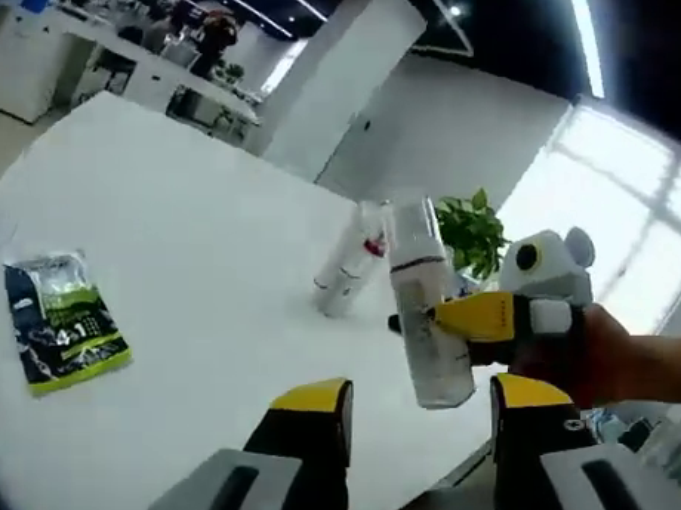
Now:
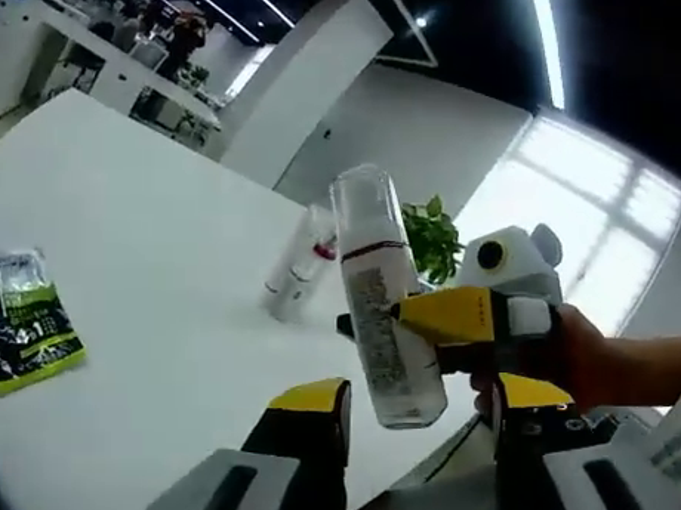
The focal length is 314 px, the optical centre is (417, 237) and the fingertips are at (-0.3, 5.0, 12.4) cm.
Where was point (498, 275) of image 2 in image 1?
[532, 275]
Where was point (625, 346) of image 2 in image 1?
[649, 344]
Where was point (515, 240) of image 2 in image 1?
[549, 244]
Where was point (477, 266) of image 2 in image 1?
[515, 267]
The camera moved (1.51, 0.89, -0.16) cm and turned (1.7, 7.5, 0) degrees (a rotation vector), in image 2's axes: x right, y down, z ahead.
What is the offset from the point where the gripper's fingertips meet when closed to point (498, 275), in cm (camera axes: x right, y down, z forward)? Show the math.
In image 1: (532, 275)
Lens distortion: too large to triangulate
Depth ≈ 22.3 cm
Right of the camera ≈ 5.9 cm
Down from the camera ≈ 2.8 cm
Offset = (right, down, depth) - fingertips = (5.9, 2.8, 22.3) - (-0.3, 5.0, 12.4) = (6.2, -2.2, 9.9) cm
Between the fingers? no
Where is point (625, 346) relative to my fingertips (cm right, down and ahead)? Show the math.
In image 1: (649, 344)
Lens distortion: too large to triangulate
Depth ≈ 20.6 cm
Right of the camera ≈ 17.2 cm
Down from the camera ≈ 9.0 cm
Offset = (right, down, depth) - fingertips = (17.2, 9.0, 20.6) - (-0.3, 5.0, 12.4) = (17.5, 4.0, 8.2) cm
Between the fingers? no
